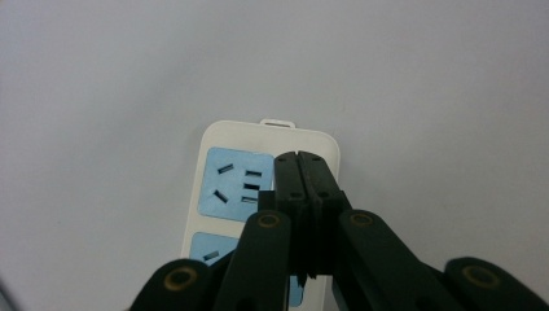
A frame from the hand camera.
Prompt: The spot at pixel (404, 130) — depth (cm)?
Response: 16.6 centimetres

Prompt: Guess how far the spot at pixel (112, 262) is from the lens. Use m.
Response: 0.167 metres

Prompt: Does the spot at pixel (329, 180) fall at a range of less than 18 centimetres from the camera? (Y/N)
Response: Y

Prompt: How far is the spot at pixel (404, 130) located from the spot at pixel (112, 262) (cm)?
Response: 19.2 centimetres

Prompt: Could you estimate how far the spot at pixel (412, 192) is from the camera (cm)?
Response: 16.0 centimetres

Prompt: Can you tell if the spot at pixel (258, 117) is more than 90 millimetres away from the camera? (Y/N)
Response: Y

